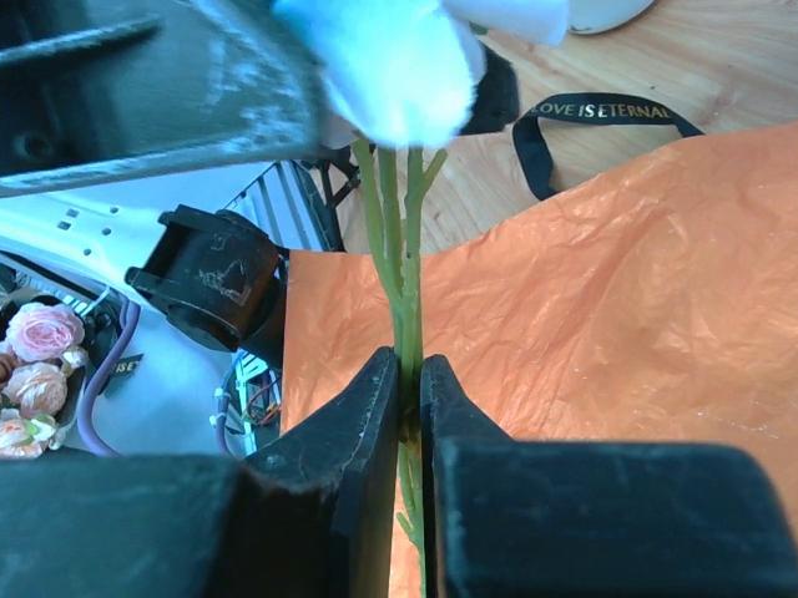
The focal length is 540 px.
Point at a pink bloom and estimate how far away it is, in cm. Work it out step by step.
Location: (44, 333)
Endpoints: (45, 305), (45, 360)
Size in pixels = 360 - 305 = 55 px
Physical size ~ 6.8 cm
Depth = focal length * physical size / size in pixels = 540 * 6.8 / 55 = 66.8 cm
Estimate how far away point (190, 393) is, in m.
0.520
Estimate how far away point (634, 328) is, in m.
0.305
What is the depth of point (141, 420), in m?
0.546
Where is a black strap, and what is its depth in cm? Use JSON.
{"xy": [599, 109], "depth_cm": 41.1}
